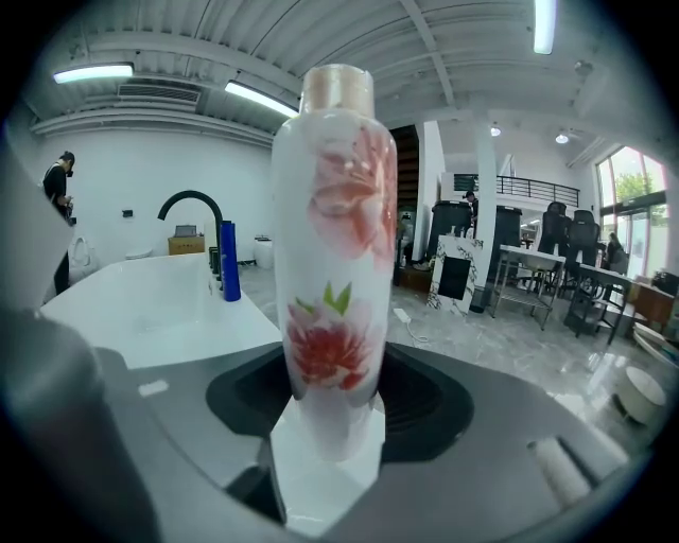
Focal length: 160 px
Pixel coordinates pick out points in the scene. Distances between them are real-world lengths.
1. Next, the distance between the spot at (197, 277) and the spot at (261, 286).
Approximately 1.78 m
2. What's the camera's distance to the spot at (197, 277)?
Approximately 0.48 m
3. How long would a straight line from the spot at (428, 237) to the spot at (460, 235) be?
Approximately 0.96 m
4. Determine whether the spot at (221, 256) or the spot at (428, 237) is closer to the camera.
The spot at (221, 256)
5. What distance separates the spot at (261, 286) from the camera?
Approximately 2.14 m
